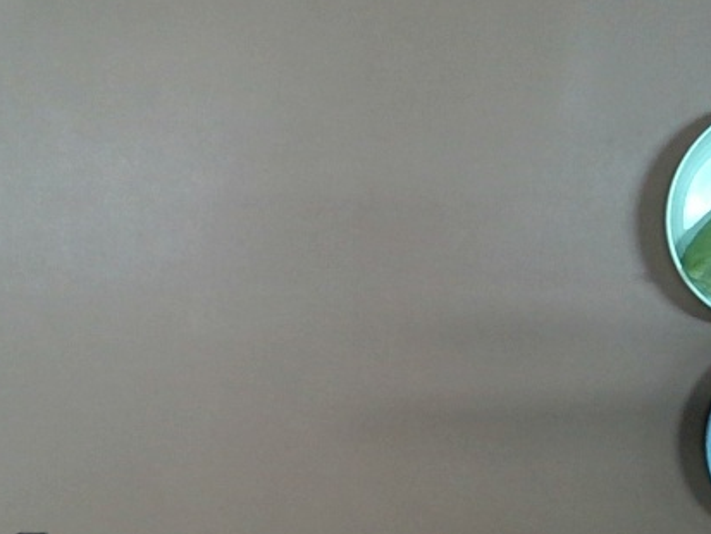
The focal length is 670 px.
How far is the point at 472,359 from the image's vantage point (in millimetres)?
626

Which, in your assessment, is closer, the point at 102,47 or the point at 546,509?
the point at 102,47

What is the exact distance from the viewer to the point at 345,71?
0.611 metres

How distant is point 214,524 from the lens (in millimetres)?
605

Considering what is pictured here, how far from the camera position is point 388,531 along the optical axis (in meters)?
0.621

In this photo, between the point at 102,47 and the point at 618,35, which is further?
the point at 618,35

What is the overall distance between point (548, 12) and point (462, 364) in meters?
0.322

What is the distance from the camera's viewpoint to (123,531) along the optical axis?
1.961 feet

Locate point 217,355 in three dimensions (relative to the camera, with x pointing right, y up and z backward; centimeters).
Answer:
(-12.8, -8.2, -60.4)

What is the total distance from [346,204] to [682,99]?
0.315 metres

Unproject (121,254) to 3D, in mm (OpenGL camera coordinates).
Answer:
(-214, 12, -595)

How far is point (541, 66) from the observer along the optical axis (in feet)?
2.057

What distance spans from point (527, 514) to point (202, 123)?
0.473m

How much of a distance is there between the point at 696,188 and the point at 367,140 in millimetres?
298

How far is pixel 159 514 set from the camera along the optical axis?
60.1 centimetres

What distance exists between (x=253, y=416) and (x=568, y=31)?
1.466ft

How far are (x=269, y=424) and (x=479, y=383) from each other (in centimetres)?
19.9

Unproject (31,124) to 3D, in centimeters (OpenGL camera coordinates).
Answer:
(-29.2, 12.9, -58.6)

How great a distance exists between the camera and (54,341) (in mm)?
590

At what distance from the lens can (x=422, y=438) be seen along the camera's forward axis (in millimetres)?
622
